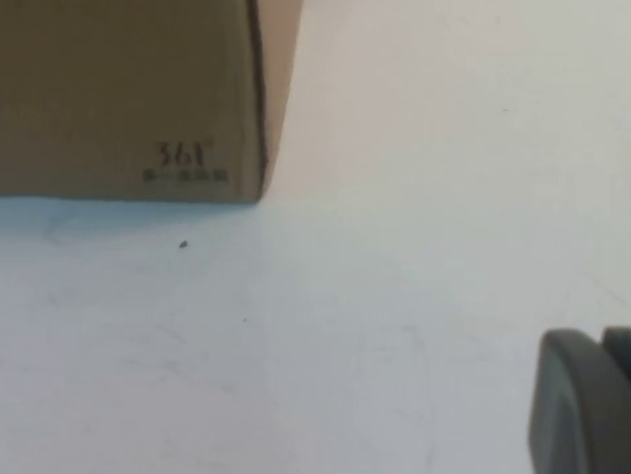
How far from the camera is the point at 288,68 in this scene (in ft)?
1.312

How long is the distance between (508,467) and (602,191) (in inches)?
5.73

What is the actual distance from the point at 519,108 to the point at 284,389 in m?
0.199

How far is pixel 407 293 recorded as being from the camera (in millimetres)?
305

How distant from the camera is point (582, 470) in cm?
8.2

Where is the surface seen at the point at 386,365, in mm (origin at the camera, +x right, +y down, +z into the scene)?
(24, 44, 279)

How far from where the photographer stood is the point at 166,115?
313mm

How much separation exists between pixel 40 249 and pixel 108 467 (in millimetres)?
111

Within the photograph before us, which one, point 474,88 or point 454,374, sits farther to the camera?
point 474,88

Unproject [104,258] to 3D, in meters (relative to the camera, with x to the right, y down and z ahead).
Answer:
(-0.085, 0.009, 0.321)

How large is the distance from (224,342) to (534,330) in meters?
0.110

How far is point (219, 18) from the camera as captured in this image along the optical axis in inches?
11.14

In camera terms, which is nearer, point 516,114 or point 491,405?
point 491,405

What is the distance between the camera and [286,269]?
0.316 m

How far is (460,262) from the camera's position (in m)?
0.316

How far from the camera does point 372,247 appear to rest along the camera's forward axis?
32.4 cm

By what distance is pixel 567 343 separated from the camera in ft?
0.368

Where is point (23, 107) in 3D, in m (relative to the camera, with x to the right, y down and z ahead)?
(-0.116, -0.051, 0.315)

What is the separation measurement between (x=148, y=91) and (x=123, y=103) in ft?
0.041

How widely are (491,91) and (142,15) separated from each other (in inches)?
7.62
